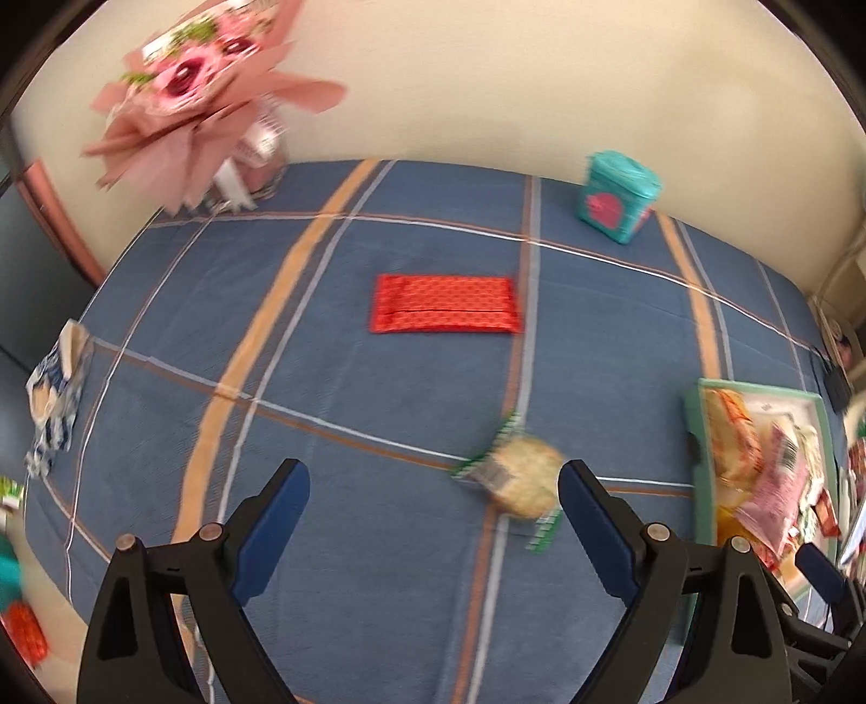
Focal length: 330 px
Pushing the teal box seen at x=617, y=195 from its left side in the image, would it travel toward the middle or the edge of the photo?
the edge

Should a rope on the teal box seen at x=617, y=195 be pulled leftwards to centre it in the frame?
yes

